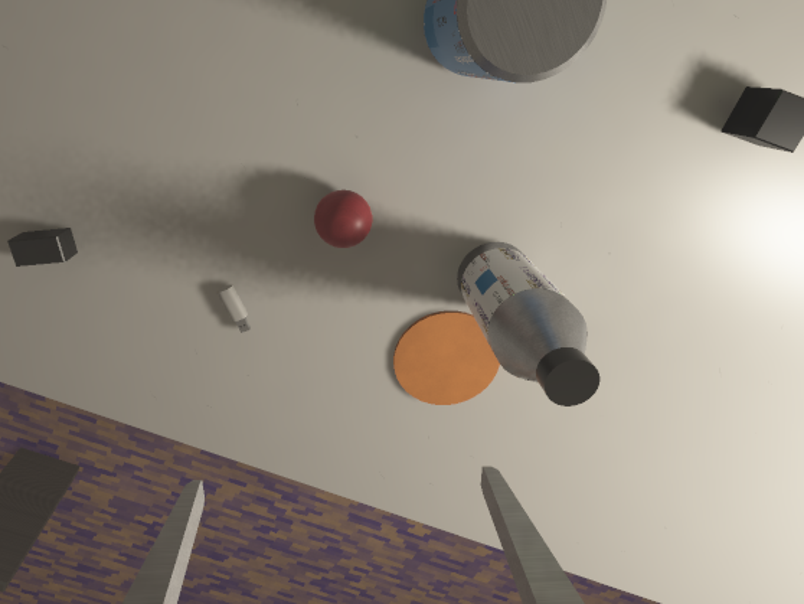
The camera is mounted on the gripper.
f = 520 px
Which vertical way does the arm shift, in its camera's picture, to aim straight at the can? Up
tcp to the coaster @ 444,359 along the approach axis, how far About 29.4 centimeters
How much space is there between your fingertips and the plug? About 31.6 centimeters
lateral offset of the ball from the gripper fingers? 0.8 centimeters to the right
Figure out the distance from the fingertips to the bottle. About 22.3 centimeters
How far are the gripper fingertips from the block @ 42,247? About 35.5 centimeters
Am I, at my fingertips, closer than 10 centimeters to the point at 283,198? No
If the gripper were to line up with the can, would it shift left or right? Right
